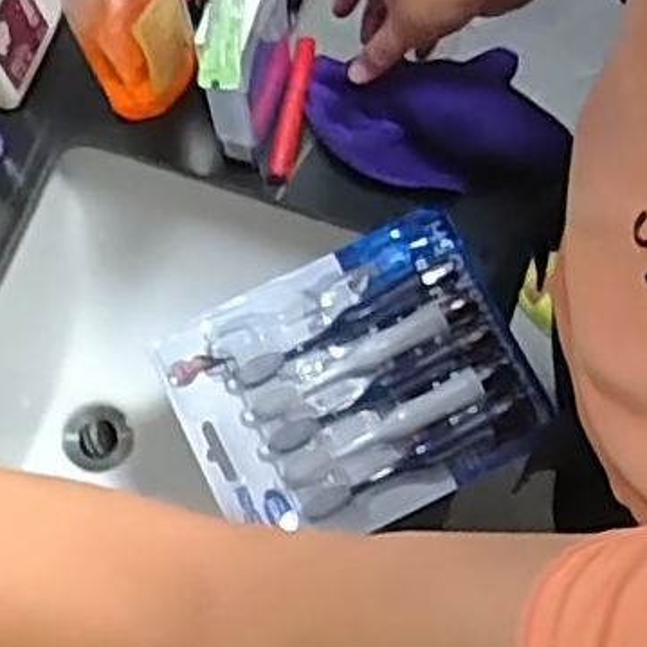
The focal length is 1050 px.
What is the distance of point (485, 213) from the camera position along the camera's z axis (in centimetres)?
78.3

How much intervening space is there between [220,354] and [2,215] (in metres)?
0.234

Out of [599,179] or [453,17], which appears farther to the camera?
[453,17]

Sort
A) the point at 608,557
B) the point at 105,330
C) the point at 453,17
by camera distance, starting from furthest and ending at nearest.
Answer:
the point at 105,330, the point at 453,17, the point at 608,557

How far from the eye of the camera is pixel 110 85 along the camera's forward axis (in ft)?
2.600

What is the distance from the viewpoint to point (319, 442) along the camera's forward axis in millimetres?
726

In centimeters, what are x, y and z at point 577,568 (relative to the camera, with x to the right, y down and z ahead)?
(6.3, 6.1, 25.9)

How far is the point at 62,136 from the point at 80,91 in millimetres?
42

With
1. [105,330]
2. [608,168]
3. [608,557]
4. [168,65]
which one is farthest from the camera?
[105,330]

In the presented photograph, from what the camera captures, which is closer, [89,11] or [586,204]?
[586,204]

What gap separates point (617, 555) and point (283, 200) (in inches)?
22.75

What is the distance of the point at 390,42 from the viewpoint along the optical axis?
2.324 feet

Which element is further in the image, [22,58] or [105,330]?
[105,330]

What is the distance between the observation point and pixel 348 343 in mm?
744

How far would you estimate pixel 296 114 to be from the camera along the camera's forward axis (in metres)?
0.797

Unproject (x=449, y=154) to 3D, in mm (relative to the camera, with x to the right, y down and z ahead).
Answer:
(91, -121, 760)

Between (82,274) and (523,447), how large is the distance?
1.356ft

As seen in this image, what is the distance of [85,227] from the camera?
2.962ft

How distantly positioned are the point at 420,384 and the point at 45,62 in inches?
15.16

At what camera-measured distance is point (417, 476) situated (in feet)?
2.355

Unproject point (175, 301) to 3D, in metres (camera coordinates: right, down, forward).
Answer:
(-0.129, -0.019, 0.928)

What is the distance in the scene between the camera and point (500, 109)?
2.473 ft

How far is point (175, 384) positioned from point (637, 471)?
470 mm
